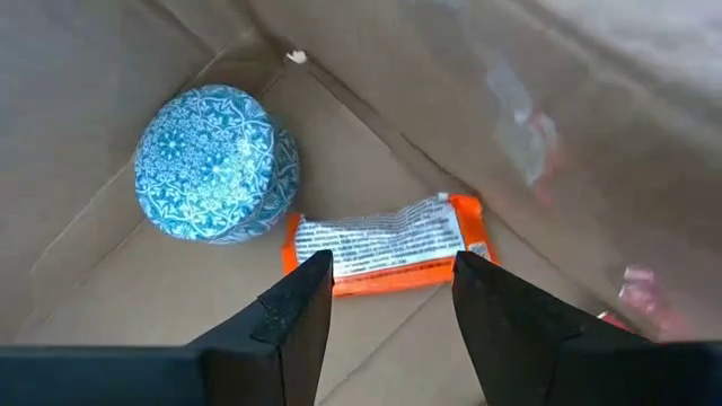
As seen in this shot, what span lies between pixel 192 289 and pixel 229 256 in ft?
0.084

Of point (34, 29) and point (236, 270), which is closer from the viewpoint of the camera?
point (34, 29)

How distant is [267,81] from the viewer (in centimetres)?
18.4

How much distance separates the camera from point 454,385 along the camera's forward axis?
0.149 m

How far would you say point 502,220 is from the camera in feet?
0.482

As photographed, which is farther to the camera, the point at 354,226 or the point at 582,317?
the point at 354,226

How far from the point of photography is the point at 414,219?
0.470 feet

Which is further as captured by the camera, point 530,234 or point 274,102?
point 274,102

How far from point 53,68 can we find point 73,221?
80 millimetres

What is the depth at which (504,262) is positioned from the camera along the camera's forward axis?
0.486 ft

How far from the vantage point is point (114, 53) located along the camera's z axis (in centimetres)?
14.3

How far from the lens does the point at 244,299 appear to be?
17.0 centimetres

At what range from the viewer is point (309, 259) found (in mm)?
97

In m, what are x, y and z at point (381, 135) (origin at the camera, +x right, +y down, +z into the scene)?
(0.010, -0.030, 0.163)

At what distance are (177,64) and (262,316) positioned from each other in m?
0.141

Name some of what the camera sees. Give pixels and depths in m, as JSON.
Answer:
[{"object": "orange wrapped bar", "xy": [388, 244], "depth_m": 0.141}, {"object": "blue patterned round tin", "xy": [214, 164], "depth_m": 0.133}]

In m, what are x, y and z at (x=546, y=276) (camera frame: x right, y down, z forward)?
(0.075, 0.029, 0.146)

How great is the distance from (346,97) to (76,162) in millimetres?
125
